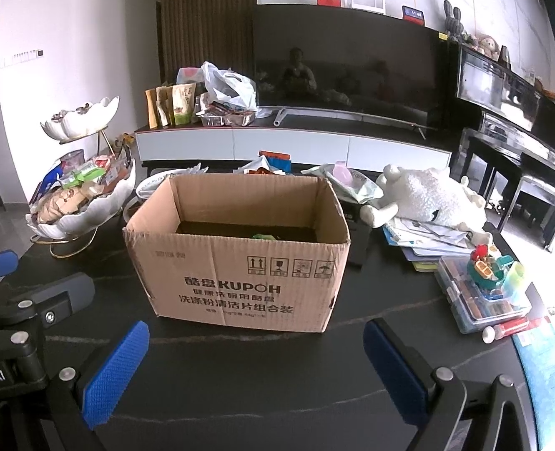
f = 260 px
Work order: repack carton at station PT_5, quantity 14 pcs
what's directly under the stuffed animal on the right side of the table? It's a stack of papers or booklets.
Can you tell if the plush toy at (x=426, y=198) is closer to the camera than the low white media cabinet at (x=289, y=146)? Yes.
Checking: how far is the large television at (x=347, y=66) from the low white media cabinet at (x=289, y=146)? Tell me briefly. 0.657 m
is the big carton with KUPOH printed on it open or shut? open at the top
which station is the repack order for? PT_5
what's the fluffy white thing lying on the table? a plush toy
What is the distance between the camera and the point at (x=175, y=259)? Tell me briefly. That's 0.242 m.
